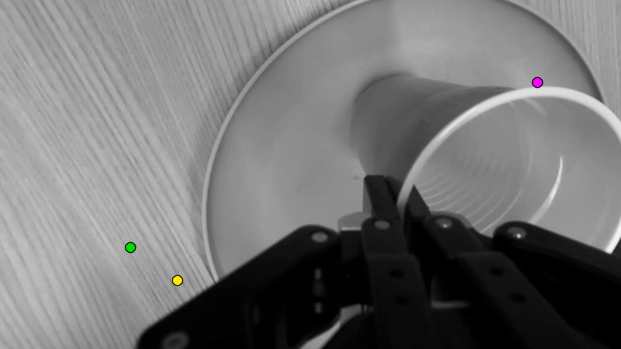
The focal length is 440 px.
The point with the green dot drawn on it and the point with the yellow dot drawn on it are 3.6 centimeters apart.
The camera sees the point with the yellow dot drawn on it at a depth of 28.5 centimeters.
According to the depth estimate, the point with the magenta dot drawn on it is 27.1 centimeters from the camera.
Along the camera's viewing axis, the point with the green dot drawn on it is 27.2 centimeters out.
